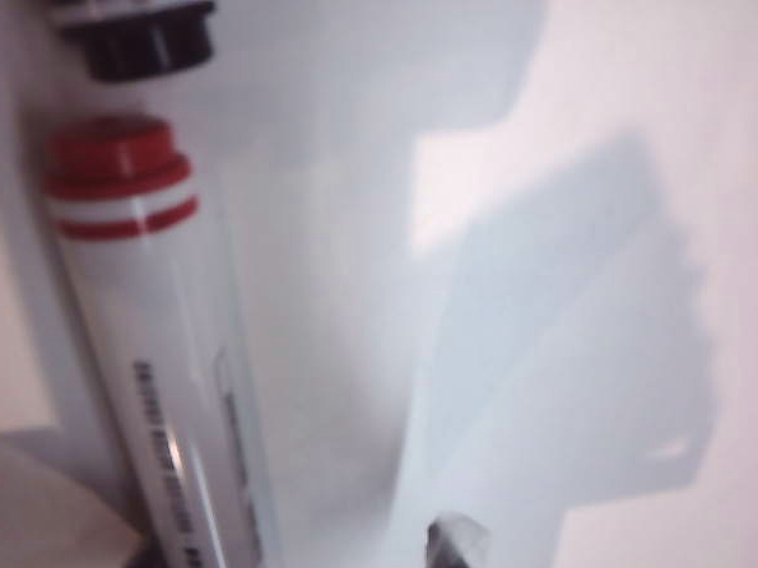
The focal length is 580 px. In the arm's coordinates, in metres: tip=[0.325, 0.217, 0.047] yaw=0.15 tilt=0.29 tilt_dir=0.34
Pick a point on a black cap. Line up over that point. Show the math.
Black cap: pixel (148, 45)
Spot straight below the gripper: (291, 476)
Offset right in the image ≈ -0.012 m
Offset up in the image ≈ 0.073 m
Image right, in the arm's axes = (cos(yaw), sin(yaw)) = (cos(0.15), sin(0.15)) = (0.989, 0.149)
Image up, in the arm's axes = (-sin(yaw), cos(yaw)) = (-0.149, 0.989)
Move = offset right × image right + offset up × image up = -0.012 × (0.989, 0.149) + 0.073 × (-0.149, 0.989) = (-0.023, 0.070) m
Target = tip + move = (0.325, 0.217) + (-0.023, 0.070) = (0.302, 0.287) m
Length of the move = √((-0.023)² + 0.070²) = 0.074 m
Lined up to begin with (within 0.02 m)? 0.074 ≥ 0.02, so no
